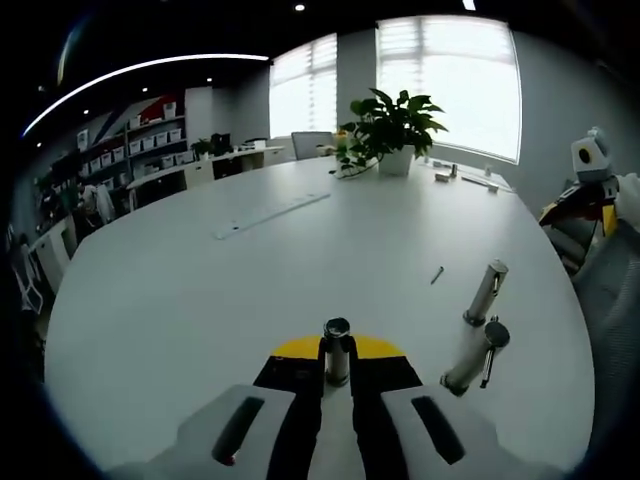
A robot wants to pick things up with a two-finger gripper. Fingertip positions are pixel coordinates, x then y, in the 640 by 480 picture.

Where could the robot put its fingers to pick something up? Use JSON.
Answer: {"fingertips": [[467, 285], [500, 309]]}

